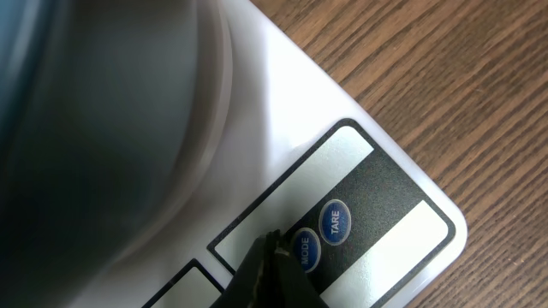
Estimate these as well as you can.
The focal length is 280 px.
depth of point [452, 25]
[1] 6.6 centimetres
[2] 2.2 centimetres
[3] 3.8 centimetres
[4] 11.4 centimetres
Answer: [4]
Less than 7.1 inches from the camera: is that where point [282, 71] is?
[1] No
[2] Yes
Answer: [2]
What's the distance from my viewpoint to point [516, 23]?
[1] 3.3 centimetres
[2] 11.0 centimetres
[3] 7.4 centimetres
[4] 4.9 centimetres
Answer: [2]
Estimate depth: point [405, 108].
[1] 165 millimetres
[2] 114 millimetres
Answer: [2]
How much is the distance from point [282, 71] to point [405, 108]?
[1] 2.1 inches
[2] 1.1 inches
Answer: [1]
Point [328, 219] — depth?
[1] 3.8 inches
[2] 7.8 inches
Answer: [1]
